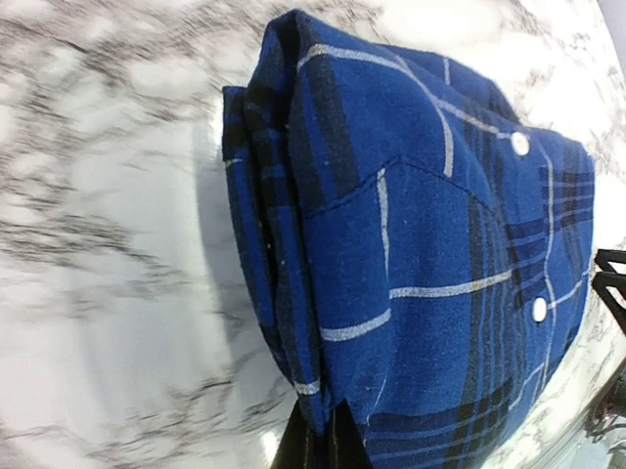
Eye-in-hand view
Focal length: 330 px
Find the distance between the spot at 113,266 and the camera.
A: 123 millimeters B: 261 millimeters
A
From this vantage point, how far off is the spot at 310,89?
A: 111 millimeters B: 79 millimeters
B
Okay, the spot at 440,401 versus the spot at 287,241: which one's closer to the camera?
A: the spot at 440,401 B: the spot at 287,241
B
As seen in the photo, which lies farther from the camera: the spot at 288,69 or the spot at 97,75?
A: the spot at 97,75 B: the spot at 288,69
A
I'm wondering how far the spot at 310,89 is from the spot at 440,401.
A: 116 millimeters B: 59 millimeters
A
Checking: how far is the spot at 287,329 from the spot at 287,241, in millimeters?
21 millimeters
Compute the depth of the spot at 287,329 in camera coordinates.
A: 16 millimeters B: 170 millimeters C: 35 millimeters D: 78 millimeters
D
